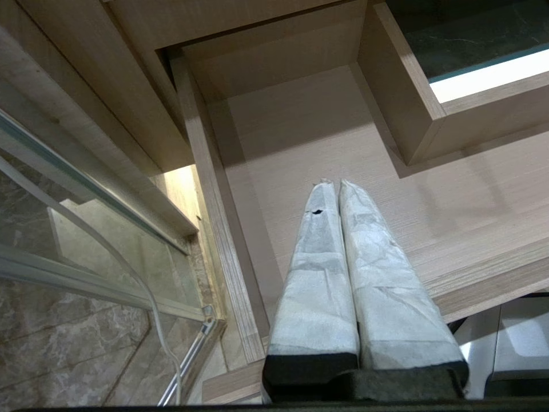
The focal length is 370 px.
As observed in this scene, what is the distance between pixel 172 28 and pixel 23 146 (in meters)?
0.181

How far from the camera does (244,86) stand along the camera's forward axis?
22.32 inches

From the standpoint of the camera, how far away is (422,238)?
47.3 cm

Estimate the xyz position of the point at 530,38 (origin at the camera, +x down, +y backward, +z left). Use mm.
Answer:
(-296, -624, -452)

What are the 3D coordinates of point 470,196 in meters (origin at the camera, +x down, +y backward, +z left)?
(-0.012, -0.488, -0.269)

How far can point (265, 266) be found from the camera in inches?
18.83

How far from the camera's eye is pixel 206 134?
43.7 cm

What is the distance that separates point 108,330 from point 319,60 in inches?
23.84

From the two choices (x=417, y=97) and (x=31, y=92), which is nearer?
(x=31, y=92)

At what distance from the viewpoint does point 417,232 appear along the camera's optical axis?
0.477 m

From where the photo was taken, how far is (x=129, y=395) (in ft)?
2.158

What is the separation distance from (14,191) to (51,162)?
0.252 ft

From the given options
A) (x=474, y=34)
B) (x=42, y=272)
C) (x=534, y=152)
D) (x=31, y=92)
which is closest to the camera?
(x=42, y=272)

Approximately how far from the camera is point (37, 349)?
0.706 meters

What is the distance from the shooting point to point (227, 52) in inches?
19.42

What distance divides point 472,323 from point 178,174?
546 mm

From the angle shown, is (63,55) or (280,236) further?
(280,236)

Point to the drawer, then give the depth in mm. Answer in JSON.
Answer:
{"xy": [452, 188], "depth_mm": 495}
